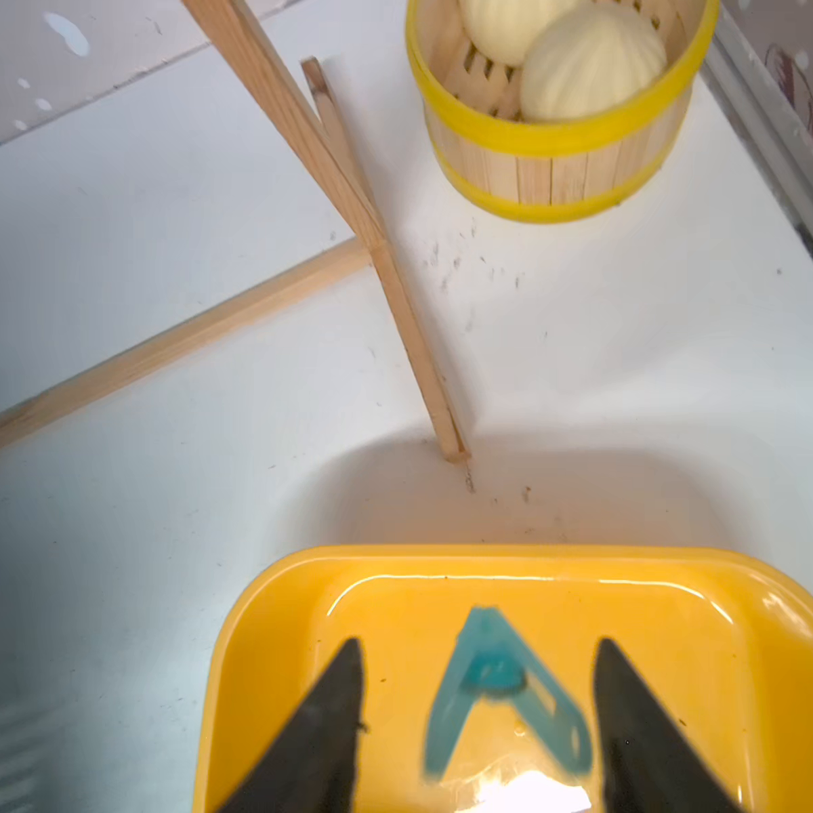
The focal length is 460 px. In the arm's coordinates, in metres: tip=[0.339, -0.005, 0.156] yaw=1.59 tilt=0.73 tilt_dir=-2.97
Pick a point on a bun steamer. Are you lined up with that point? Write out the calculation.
Bun steamer: pixel (559, 141)
Where the gripper would land, going straight down: (514, 583)
Offset right in the picture ~ 0.029 m
Offset up in the picture ~ 0.198 m
Picture right, in the arm's axes = (cos(yaw), sin(yaw)) = (cos(1.59), sin(1.59)) = (-0.019, 1.000)
Picture up, in the arm's axes = (-sin(yaw), cos(yaw)) = (-1.000, -0.019)
Move = offset right * picture right + offset up * picture up = 0.029 * (-0.019, 1.000) + 0.198 * (-1.000, -0.019) = (-0.199, 0.025) m
Target = tip + move = (0.339, -0.005) + (-0.199, 0.025) = (0.140, 0.020) m
Distance to move = sqrt((-0.199)**2 + 0.025**2) = 0.201 m
Lined up (within 0.02 m)? 0.201 >= 0.02, so no
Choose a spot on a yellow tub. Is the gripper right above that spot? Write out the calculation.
Yellow tub: pixel (525, 557)
Where the gripper would land, going straight down: (514, 583)
Offset right in the picture ~ 0.008 m
Offset up in the picture ~ 0.016 m
Picture right, in the arm's axes = (cos(yaw), sin(yaw)) = (cos(1.59), sin(1.59)) = (-0.019, 1.000)
Picture up, in the arm's axes = (-sin(yaw), cos(yaw)) = (-1.000, -0.019)
Move = offset right * picture right + offset up * picture up = 0.008 * (-0.019, 1.000) + 0.016 * (-1.000, -0.019) = (-0.016, 0.008) m
Target = tip + move = (0.339, -0.005) + (-0.016, 0.008) = (0.323, 0.003) m
Distance to move = sqrt((-0.016)**2 + 0.008**2) = 0.018 m
Lined up (within 0.02 m)? 0.018 < 0.02, so yes
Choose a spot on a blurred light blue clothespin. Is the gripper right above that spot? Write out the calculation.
Blurred light blue clothespin: pixel (484, 663)
Where the gripper would land, going straight down: (514, 583)
Offset right in the picture ~ -0.016 m
Offset up in the picture ~ -0.036 m
Picture right, in the arm's axes = (cos(yaw), sin(yaw)) = (cos(1.59), sin(1.59)) = (-0.019, 1.000)
Picture up, in the arm's axes = (-sin(yaw), cos(yaw)) = (-1.000, -0.019)
Move = offset right * picture right + offset up * picture up = -0.016 * (-0.019, 1.000) + (-0.036) * (-1.000, -0.019) = (0.036, -0.015) m
Target = tip + move = (0.339, -0.005) + (0.036, -0.015) = (0.375, -0.020) m
Distance to move = sqrt(0.036**2 + (-0.015)**2) = 0.039 m
Lined up (within 0.02 m)? 0.039 >= 0.02, so no
